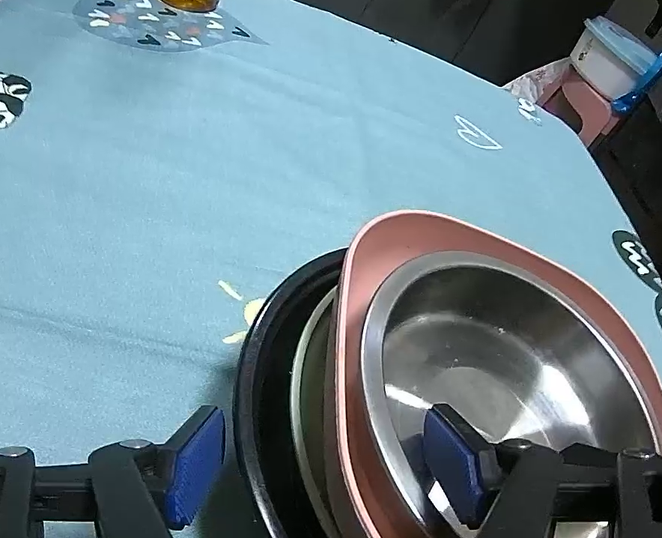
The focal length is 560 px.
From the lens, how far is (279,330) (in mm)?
166

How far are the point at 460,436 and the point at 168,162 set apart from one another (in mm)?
210

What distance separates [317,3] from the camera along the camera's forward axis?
1.502 m

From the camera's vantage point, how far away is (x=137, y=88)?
1.002ft

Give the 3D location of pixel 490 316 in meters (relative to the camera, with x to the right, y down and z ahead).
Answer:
(0.059, 0.017, 0.200)

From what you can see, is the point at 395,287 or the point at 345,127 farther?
the point at 345,127

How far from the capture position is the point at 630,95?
3.543 ft

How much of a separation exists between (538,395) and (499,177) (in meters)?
0.269

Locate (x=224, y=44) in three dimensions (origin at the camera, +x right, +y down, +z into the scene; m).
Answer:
(-0.077, -0.164, 0.384)

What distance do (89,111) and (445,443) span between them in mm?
251

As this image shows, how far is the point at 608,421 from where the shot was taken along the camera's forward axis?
18.1 cm

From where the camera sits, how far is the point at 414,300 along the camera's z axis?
0.184 meters

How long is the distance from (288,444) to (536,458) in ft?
0.219

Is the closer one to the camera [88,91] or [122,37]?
[88,91]

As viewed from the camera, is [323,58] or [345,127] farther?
[323,58]

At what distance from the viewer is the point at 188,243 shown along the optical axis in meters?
0.245

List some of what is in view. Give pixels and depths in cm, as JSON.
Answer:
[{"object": "steel bowl", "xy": [501, 364], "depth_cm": 19.9}]

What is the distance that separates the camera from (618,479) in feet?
0.270
